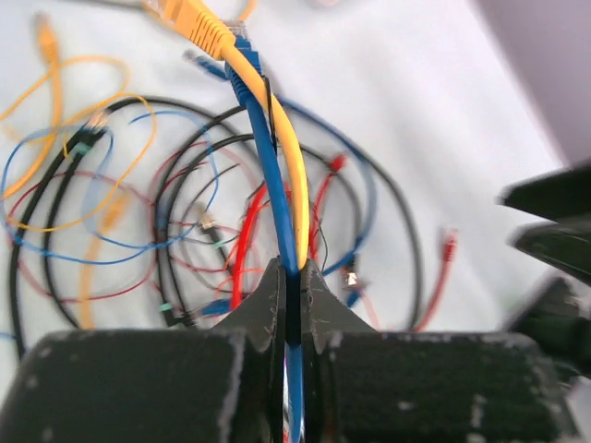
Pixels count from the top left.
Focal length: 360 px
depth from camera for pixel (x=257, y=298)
The camera is 3.9 inches from pixel (x=257, y=298).
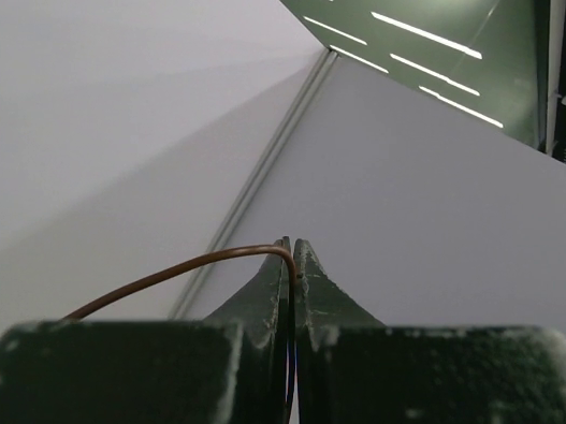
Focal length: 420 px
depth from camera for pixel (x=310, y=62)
The camera is 38.5 inches from pixel (x=310, y=62).
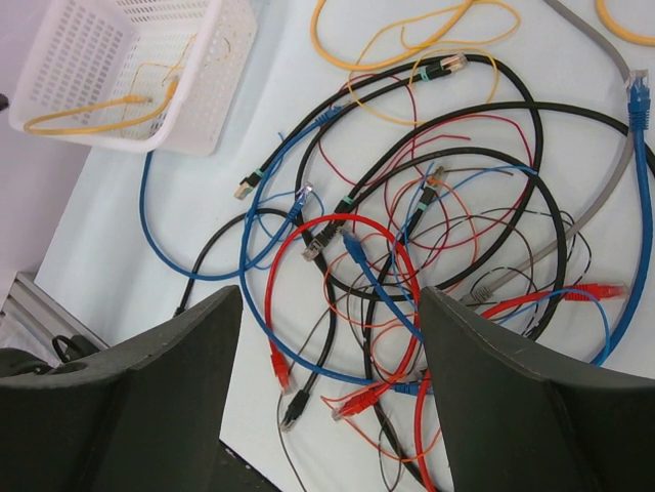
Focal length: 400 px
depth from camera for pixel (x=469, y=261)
The camera is 13.8 inches from pixel (x=469, y=261).
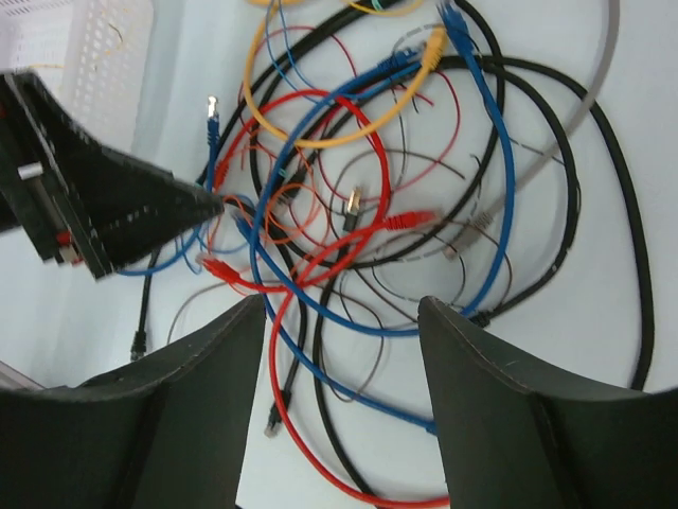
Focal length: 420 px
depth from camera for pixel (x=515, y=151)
The camera is 12.0 inches from pixel (x=515, y=151).
